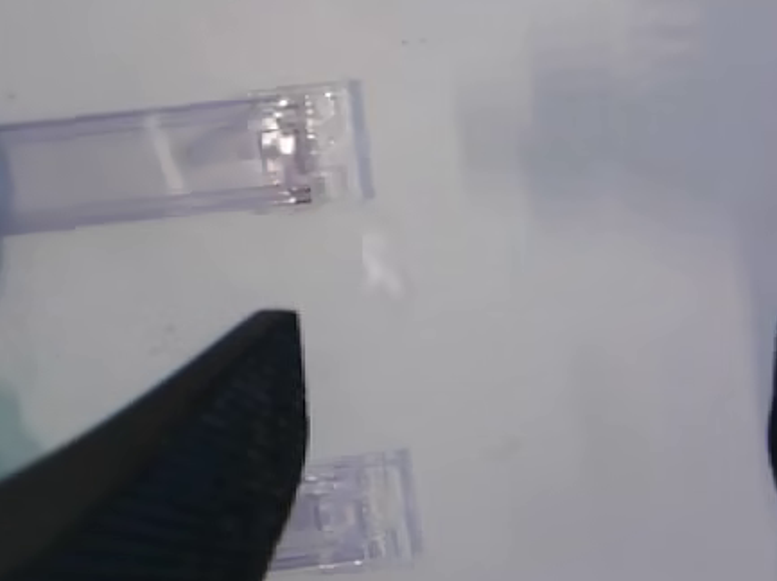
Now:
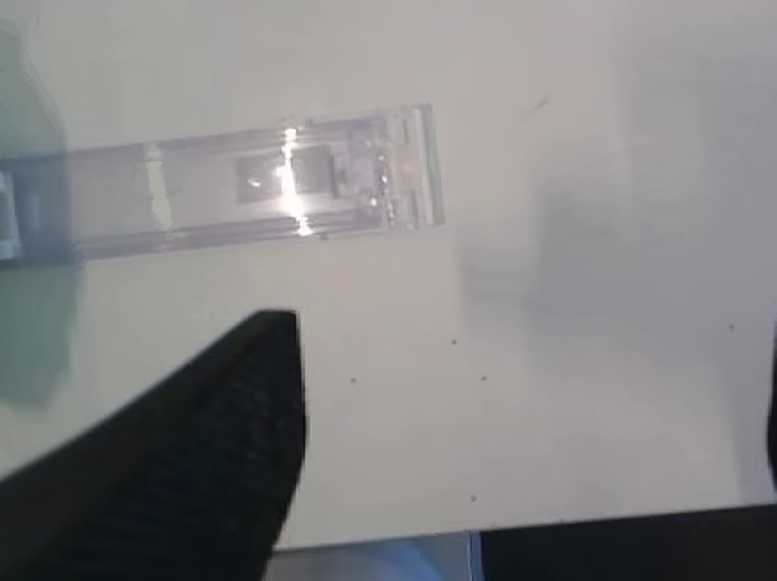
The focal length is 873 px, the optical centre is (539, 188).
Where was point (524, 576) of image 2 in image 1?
out of view
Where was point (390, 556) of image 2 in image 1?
out of view
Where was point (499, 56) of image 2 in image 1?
[476, 405]
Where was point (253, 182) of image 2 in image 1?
hidden
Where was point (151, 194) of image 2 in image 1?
hidden
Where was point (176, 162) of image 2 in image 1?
hidden
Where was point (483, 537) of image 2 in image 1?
out of view
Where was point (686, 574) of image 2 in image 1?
out of view
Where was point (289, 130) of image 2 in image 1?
hidden
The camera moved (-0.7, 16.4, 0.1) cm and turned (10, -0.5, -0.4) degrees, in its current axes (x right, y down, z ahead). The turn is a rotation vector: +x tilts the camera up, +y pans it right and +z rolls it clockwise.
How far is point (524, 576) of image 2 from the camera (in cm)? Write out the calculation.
Match in image 1: out of view, so can't triangulate
Depth by eye ≈ 29.5 cm
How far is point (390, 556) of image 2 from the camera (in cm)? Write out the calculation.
Match in image 1: out of view, so can't triangulate
Depth by eye ≈ 30.3 cm
